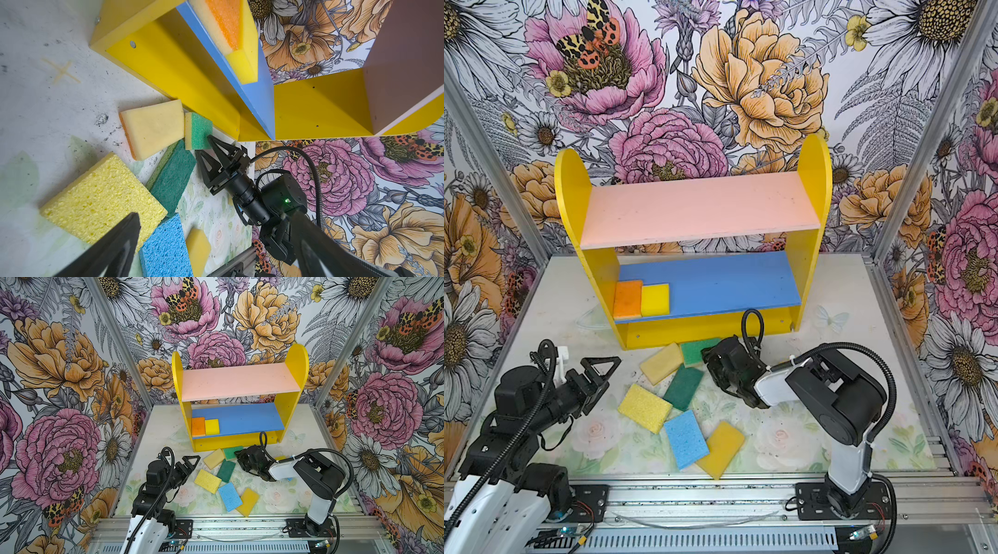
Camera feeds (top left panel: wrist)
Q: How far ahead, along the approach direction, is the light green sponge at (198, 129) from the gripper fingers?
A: 23.7 centimeters.
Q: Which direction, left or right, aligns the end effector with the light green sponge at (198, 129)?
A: Left.
